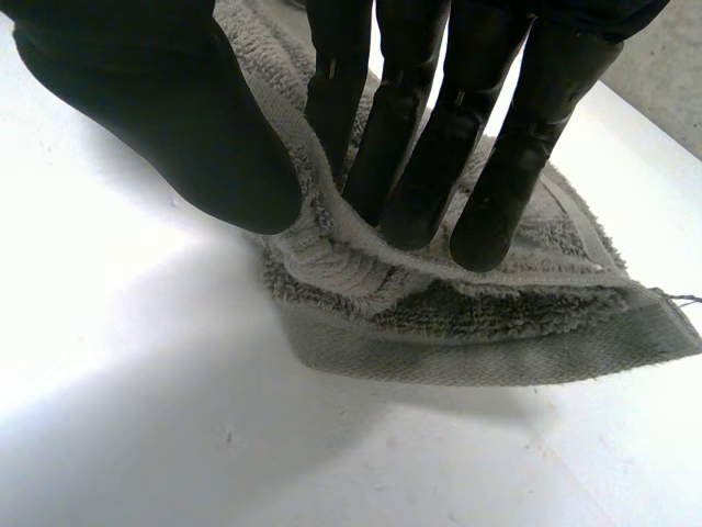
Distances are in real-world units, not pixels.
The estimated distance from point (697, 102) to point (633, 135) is 10.6 centimetres.
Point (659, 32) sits 52.6 centimetres from the camera.
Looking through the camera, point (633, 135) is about 49.6 centimetres away.
